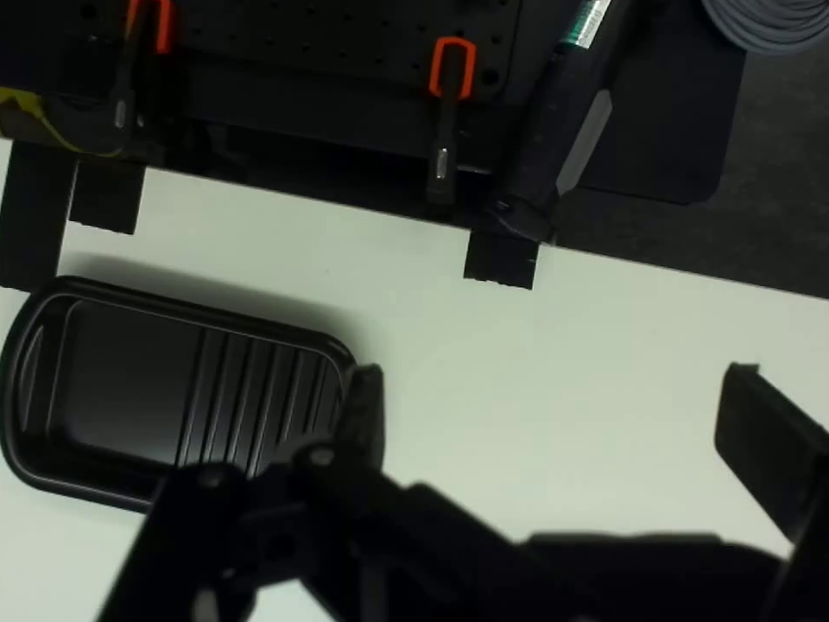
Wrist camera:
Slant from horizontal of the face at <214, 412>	0 degrees
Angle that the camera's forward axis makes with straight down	5 degrees
